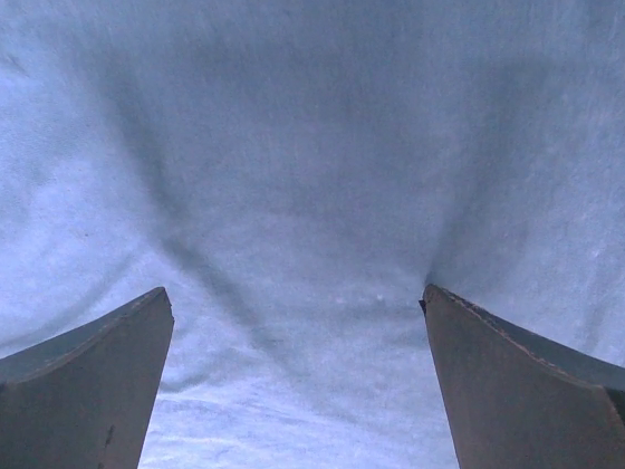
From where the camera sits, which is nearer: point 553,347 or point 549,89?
point 553,347

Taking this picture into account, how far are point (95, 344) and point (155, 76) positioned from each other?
0.273 ft

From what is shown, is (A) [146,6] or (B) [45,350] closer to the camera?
(B) [45,350]

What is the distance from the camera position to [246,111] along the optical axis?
134 millimetres

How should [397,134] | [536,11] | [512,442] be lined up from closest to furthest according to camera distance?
[512,442], [536,11], [397,134]

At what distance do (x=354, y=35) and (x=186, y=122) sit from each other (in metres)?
0.058

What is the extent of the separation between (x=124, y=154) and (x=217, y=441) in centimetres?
15.7

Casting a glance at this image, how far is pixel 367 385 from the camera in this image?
0.608 feet

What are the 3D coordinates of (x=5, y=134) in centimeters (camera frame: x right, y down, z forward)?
(-11.0, -3.6, 15.3)

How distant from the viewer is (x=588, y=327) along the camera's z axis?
0.500ft

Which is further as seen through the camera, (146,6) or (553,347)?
(146,6)

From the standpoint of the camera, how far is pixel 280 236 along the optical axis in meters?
0.155

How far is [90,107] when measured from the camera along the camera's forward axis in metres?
0.142

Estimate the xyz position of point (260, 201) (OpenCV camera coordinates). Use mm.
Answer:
(-18, -11, 149)

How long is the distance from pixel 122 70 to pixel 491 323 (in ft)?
0.424

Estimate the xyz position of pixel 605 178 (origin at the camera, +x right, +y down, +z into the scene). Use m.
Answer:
(0.084, -0.016, 0.127)

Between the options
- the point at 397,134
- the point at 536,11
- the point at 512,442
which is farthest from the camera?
the point at 397,134

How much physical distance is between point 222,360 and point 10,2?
15.0cm

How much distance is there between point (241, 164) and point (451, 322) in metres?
0.081

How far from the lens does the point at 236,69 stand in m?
0.129

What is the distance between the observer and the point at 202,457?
0.235m

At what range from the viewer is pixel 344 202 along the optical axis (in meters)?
0.144

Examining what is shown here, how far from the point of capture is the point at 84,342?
94 mm
